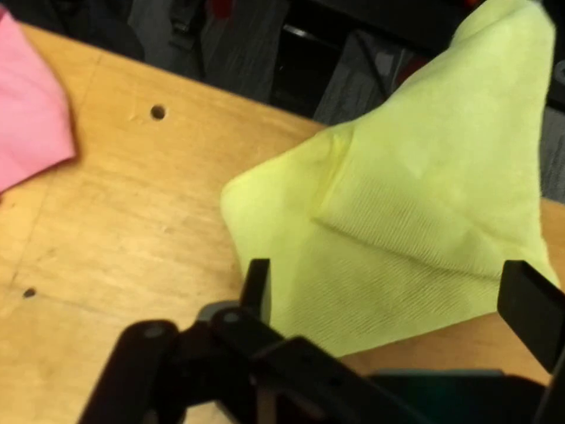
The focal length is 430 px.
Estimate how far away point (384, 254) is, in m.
0.238
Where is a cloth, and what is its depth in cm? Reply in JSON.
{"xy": [386, 214], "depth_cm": 23.1}
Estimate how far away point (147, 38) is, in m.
1.140
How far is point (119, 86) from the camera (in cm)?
24.9
